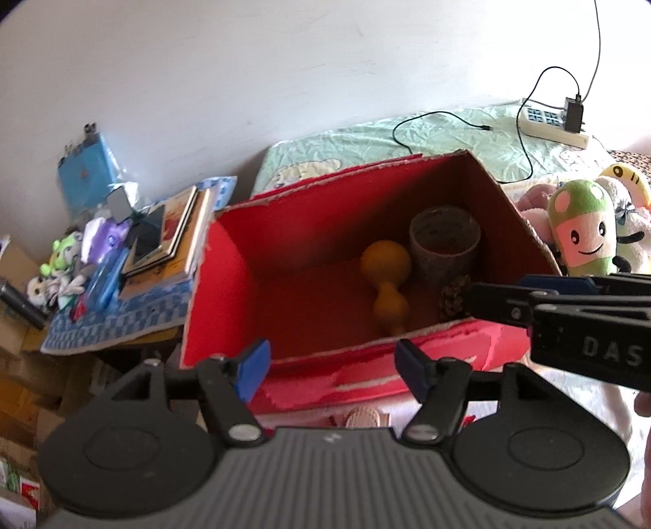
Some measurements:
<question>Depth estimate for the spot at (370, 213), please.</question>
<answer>about 0.35 m</answer>
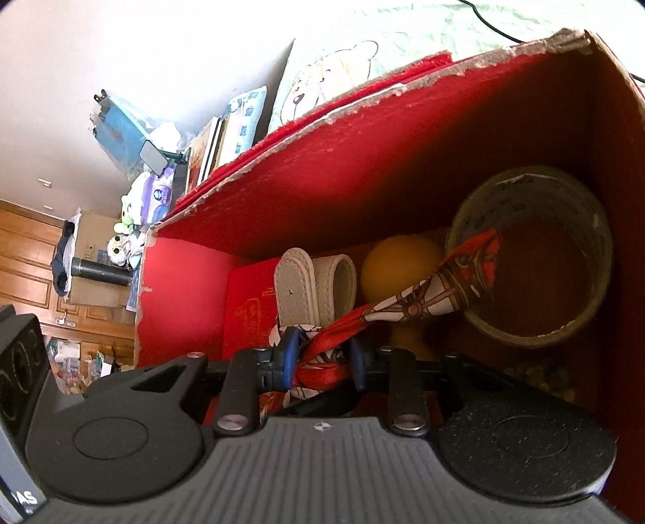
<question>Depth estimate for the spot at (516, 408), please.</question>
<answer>about 0.05 m</answer>
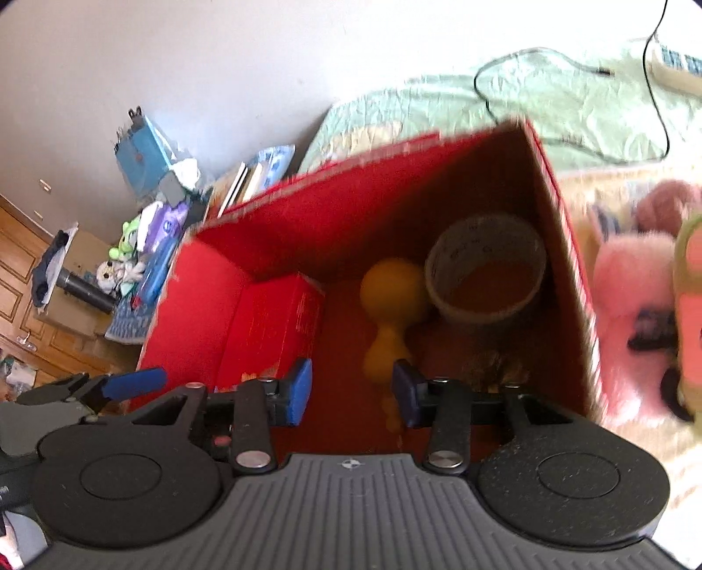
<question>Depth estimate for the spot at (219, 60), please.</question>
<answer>about 0.52 m</answer>
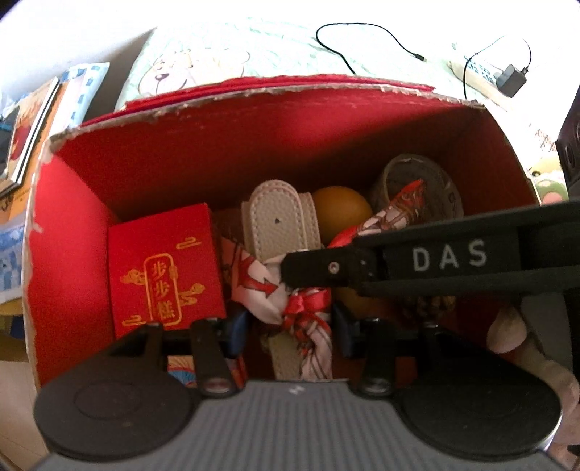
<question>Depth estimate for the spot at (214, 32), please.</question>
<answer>about 0.33 m</answer>
